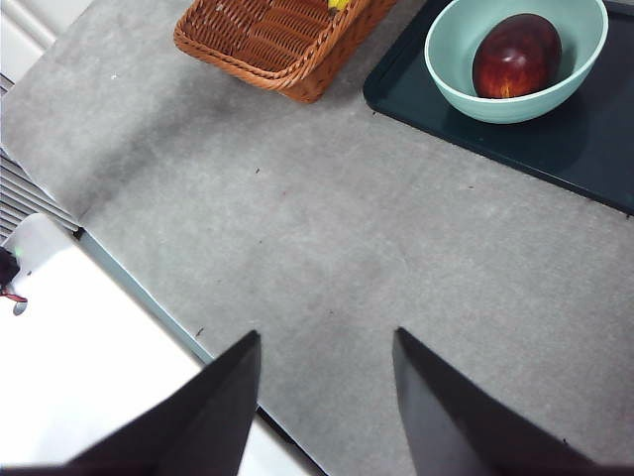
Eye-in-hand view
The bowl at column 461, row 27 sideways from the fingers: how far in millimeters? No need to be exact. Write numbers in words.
One hundred eight millimetres to the right
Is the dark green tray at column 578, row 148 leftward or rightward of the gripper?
Right
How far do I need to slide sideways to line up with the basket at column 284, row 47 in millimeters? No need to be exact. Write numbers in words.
Forty-two millimetres to the left
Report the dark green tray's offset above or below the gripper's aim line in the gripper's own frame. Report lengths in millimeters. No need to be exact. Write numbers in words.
Fifteen millimetres up
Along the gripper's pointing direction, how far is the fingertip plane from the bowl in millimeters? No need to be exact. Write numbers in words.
Two hundred ninety millimetres
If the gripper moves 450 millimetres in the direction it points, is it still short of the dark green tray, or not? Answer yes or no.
No
